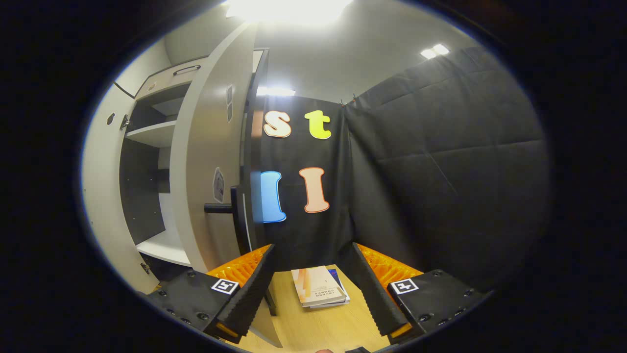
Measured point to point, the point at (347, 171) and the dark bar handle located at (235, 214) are 98.1 cm apart.
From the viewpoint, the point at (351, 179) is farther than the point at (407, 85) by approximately 43.6 cm.
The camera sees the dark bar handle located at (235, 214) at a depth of 11.3 cm.
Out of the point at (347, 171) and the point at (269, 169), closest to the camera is the point at (269, 169).
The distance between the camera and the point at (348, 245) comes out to 95.0 cm.
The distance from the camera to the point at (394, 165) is 72.9 cm.
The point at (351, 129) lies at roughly 105.2 cm from the camera.
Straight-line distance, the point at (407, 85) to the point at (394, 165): 52.5 cm.
